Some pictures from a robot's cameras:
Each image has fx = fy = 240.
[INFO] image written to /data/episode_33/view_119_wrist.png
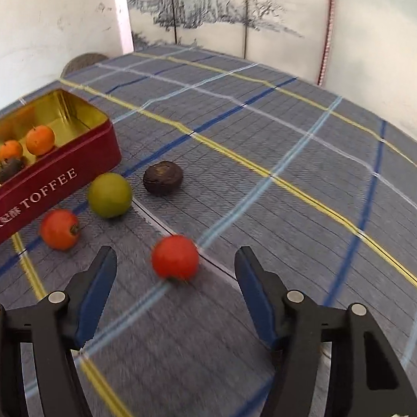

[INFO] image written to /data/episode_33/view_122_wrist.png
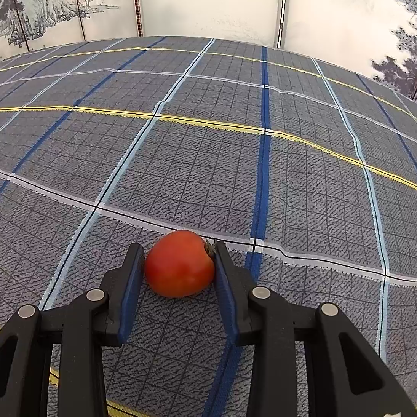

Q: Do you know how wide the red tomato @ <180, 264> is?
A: 31 millimetres
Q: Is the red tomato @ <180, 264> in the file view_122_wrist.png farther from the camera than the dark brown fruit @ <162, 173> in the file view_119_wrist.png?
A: no
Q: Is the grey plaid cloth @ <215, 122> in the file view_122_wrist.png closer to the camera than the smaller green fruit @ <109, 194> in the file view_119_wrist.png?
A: no
